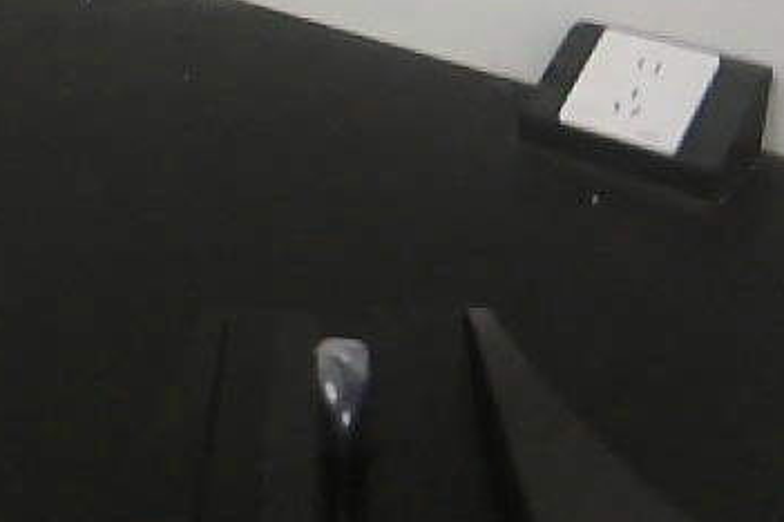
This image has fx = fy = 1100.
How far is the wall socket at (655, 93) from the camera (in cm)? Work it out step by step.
Real size ≈ 8.4 cm
Edges: (581, 70), (697, 106)
Size in the image = √((697 − 581)² + (106 − 70)²) = 121 px
Distance from the camera = focal length × real size / size in the image = 1100 × 8.4 / 121 = 76.4 cm
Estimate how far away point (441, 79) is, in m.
0.903
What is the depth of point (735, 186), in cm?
75.2
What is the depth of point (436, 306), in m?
0.640
